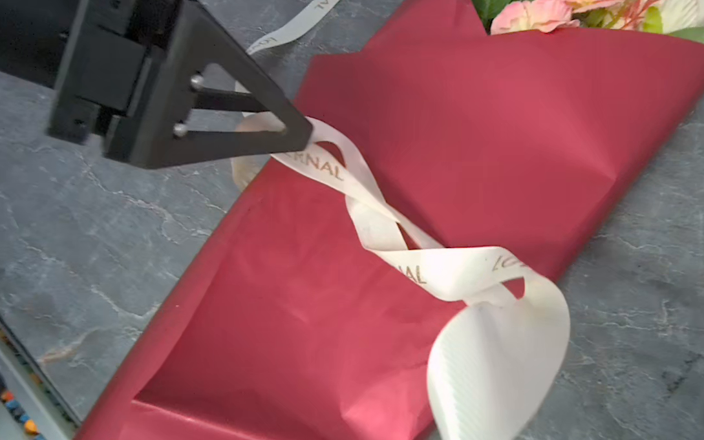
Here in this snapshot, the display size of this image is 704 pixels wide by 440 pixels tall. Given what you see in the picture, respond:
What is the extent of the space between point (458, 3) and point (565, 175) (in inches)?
6.05

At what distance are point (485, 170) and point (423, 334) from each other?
0.106m

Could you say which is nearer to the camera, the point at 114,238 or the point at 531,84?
the point at 531,84

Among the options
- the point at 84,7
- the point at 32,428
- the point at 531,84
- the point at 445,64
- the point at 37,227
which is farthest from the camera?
the point at 37,227

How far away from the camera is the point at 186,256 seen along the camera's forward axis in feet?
1.241

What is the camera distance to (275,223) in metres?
0.291

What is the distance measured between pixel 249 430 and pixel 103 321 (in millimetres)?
195

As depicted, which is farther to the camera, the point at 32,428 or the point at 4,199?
the point at 4,199

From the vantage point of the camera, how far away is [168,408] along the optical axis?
24.4 cm

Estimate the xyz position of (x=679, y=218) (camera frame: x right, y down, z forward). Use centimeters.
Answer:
(22.2, -0.1, 25.5)

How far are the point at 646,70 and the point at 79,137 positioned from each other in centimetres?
30.5

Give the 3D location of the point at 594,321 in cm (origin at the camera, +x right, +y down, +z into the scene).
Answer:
(15.4, 6.1, 25.0)

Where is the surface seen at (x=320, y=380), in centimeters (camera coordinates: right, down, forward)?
(-1.4, 8.3, 24.9)

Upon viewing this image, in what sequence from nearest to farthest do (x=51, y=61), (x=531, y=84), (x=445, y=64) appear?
(x=51, y=61) < (x=531, y=84) < (x=445, y=64)

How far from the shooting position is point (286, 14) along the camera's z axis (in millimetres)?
465

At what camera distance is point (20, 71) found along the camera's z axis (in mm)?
208

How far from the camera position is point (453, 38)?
1.028 ft

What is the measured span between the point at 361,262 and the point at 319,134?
7.9cm

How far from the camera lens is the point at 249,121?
253 mm

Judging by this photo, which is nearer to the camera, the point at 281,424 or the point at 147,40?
the point at 147,40

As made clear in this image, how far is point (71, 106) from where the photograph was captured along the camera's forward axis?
0.195 m

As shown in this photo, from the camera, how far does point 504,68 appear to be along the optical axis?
0.279 m

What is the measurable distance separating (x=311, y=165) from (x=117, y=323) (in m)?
0.204
